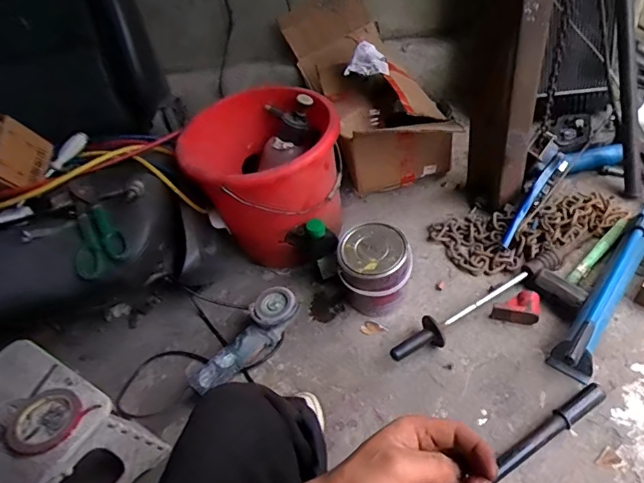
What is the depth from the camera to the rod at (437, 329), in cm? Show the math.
Edges: (390, 355), (529, 272)
Physical size parallel to the image plane ≈ 38.0 cm
Size in pixels = √((529 − 390)² + (355 − 272)²) = 162 px
Focal length ≈ 480 px
Depth = focal length × physical size ÷ size in pixels = 480 × 38.0 ÷ 162 = 112.6 cm
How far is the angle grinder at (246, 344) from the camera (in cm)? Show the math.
Edges: (291, 290), (200, 395)
Physical size parallel to the image plane ≈ 32.1 cm
Size in pixels = √((291 − 200)² + (395 − 290)²) = 139 px
Depth = focal length × physical size ÷ size in pixels = 480 × 32.1 ÷ 139 = 110.8 cm
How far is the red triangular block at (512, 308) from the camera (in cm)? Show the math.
Edges: (491, 311), (541, 311)
Physical size parallel to the image plane ≈ 11.6 cm
Size in pixels = 541 − 491 = 50 px
Depth = focal length × physical size ÷ size in pixels = 480 × 11.6 ÷ 50 = 111.4 cm
